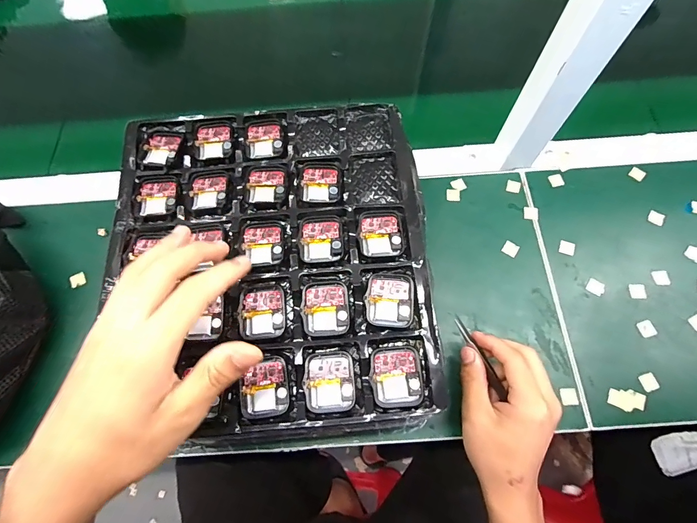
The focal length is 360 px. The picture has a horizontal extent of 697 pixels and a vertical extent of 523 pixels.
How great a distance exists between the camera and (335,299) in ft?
0.945

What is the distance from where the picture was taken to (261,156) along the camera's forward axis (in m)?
0.343

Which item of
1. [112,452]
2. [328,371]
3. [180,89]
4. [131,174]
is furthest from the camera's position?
[180,89]

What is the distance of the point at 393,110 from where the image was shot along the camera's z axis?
1.123ft

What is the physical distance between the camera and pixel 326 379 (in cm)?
27.0

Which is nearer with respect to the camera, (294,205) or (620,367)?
(294,205)

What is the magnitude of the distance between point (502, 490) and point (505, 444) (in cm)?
4.1

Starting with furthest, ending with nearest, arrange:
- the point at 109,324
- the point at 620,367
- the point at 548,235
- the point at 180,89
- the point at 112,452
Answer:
1. the point at 180,89
2. the point at 548,235
3. the point at 620,367
4. the point at 109,324
5. the point at 112,452

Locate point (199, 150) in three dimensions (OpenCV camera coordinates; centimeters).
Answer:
(-14.4, -10.7, 34.5)

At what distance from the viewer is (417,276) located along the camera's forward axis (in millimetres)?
289

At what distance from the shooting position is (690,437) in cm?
46.7

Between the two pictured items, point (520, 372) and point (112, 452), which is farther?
point (520, 372)

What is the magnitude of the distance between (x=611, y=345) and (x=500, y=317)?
0.375 ft

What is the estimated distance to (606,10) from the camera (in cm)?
26.8

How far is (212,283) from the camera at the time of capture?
0.709 feet

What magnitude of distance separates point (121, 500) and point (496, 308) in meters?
1.088

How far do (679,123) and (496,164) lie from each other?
267 mm

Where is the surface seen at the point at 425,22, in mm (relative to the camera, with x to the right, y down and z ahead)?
(153, -475, 712)

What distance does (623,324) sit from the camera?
1.269 feet

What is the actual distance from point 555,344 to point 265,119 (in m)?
0.381

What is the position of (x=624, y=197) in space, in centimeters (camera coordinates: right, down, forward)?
(33.8, -7.9, 43.8)

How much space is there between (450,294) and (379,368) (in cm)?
16.6

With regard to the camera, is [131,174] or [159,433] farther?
[131,174]
